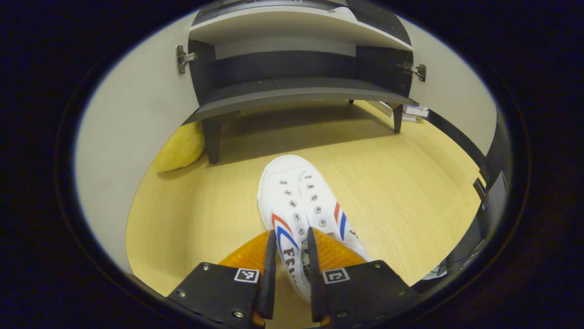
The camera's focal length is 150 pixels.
Tell me the distance from the viewpoint to pixel column 210, row 156.
1: 2.7 in
2: 4.1 in
3: 9.6 in
4: 6.3 in
-> 3
Between pixel column 309, row 111 and pixel column 314, row 211, which is at greater depth?
1: pixel column 309, row 111
2: pixel column 314, row 211
-> 1
Estimate the distance between the camera and pixel column 294, row 226.
1: 50.1 in
2: 11.3 in
3: 5.4 in
4: 23.8 in
-> 3
Depth order question: does pixel column 335, row 62 come after pixel column 202, row 168 going away from the camera?
1: No
2: Yes
-> 2
Next, the distance between pixel column 202, row 168 and pixel column 309, row 111.
1: 13.3 in
2: 6.2 in
3: 2.9 in
4: 1.4 in
-> 1
please estimate depth for pixel column 282, row 183
1: 62.4 in
2: 14.2 in
3: 6.8 in
4: 29.8 in
-> 3
